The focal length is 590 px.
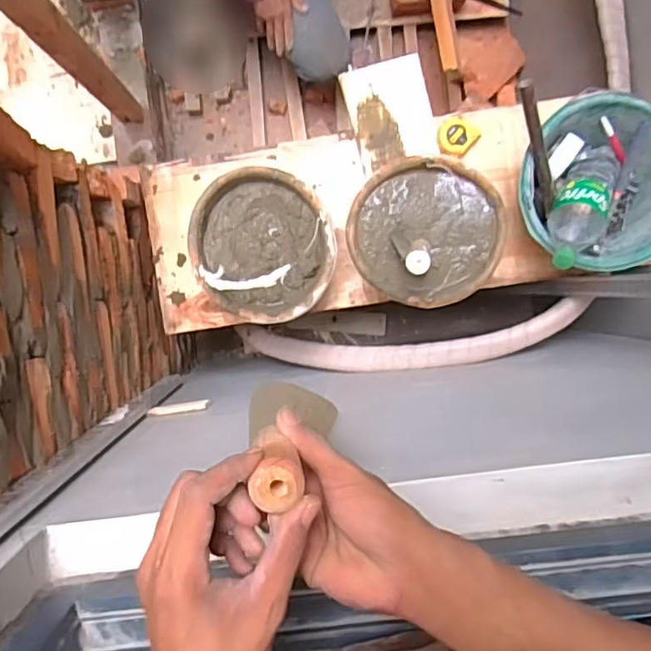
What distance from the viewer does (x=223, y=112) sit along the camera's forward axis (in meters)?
1.684

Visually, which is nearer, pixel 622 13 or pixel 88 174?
pixel 88 174

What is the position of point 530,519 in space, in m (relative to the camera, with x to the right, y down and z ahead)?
(0.192, 0.182, 0.567)

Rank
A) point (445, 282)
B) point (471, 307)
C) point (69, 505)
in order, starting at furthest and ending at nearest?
point (471, 307) → point (445, 282) → point (69, 505)

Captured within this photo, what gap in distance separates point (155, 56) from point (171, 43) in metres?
0.056

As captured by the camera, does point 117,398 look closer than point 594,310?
Yes

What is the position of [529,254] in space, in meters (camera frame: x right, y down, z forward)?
(0.388, -0.136, 1.146)

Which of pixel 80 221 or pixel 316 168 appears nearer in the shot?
pixel 80 221

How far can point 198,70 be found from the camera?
163.3 cm

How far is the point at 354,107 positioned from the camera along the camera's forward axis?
1.133 m

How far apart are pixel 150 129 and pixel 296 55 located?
400mm

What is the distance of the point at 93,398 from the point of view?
2.854 ft

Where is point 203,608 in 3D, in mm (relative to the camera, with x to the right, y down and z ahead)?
(-61, 141, 295)

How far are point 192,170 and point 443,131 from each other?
485mm

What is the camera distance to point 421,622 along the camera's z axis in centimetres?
34.9

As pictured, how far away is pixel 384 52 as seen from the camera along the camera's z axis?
1.657 m

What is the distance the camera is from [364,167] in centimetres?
115.0

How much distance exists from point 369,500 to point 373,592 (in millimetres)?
52

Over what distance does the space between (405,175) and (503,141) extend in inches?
10.29

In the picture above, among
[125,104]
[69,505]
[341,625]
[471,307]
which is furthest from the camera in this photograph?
[471,307]

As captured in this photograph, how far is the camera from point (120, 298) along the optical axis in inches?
41.45

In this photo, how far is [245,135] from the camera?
1.704 m

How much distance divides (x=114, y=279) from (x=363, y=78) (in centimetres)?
59.6
